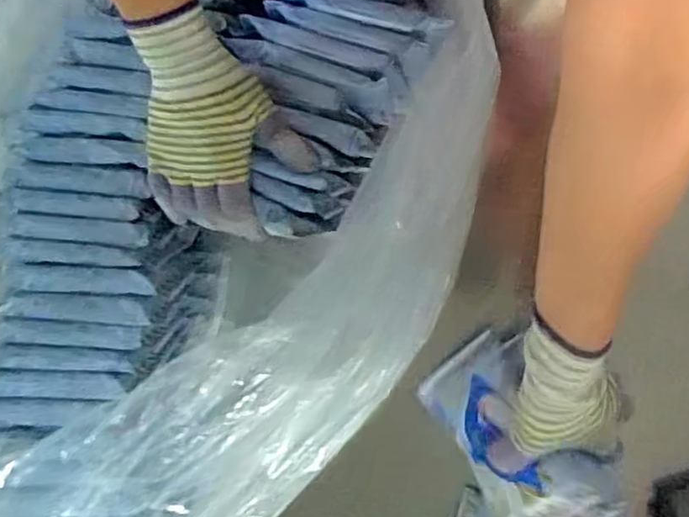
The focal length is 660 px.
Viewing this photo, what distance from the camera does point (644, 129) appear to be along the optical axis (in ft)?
0.918

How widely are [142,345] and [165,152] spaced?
5.78 inches

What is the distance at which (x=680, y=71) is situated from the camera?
257mm

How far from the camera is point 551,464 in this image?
0.450 metres

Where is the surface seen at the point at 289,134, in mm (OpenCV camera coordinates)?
(-39, -97, 510)

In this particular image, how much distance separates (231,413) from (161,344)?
0.127m

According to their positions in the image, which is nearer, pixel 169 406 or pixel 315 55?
pixel 169 406

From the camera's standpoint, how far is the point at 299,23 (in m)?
0.524

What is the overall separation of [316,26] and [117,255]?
23.4cm

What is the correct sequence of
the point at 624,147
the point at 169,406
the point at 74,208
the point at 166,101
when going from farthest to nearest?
the point at 74,208 > the point at 166,101 > the point at 169,406 > the point at 624,147

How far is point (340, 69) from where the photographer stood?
1.696 ft

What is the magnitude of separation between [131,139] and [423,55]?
248 millimetres

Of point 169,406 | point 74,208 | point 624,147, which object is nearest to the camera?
point 624,147

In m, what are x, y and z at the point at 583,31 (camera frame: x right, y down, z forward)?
(0.110, -0.105, 0.279)

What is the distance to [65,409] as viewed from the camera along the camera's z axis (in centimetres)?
55.7

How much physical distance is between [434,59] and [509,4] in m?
0.187

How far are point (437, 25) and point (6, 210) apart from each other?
14.29 inches

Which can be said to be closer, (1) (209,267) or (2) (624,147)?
(2) (624,147)

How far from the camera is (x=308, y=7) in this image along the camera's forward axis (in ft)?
1.722

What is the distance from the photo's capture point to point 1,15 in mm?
518

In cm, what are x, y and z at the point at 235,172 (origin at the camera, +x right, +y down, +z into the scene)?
(-7.7, -6.6, 50.6)

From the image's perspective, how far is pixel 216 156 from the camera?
1.653ft

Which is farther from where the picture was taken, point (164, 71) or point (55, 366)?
point (55, 366)
